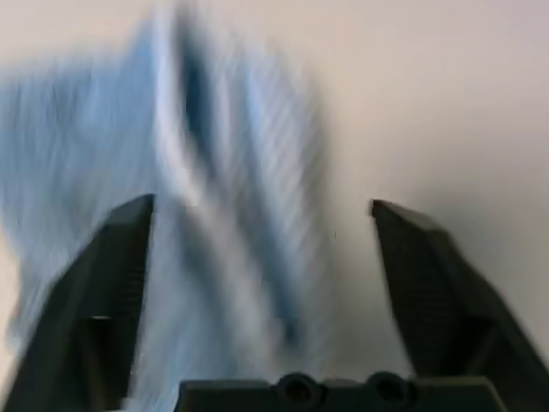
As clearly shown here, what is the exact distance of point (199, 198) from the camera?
0.193 m

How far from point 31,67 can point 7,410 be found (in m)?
0.203

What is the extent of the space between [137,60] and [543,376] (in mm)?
196

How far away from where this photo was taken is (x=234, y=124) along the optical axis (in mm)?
199

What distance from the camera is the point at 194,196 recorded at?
0.634 ft

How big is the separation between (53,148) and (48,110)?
18 mm

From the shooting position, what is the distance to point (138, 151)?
20.5cm

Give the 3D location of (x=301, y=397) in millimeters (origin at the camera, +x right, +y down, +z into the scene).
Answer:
(4, 29, 71)

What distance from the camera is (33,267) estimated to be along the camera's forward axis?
20.8cm

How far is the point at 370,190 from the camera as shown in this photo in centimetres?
20.3

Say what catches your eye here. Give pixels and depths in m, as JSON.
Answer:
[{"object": "cloth", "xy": [169, 212], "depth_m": 0.199}]

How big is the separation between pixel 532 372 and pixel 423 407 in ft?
0.079

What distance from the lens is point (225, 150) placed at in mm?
198

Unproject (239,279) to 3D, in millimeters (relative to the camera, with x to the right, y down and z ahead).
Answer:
(-15, 30, 191)

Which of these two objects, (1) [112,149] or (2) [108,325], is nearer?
(2) [108,325]

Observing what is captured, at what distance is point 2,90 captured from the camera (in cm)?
22.0

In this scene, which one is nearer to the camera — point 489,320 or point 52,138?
point 489,320

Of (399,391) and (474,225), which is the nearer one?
(399,391)
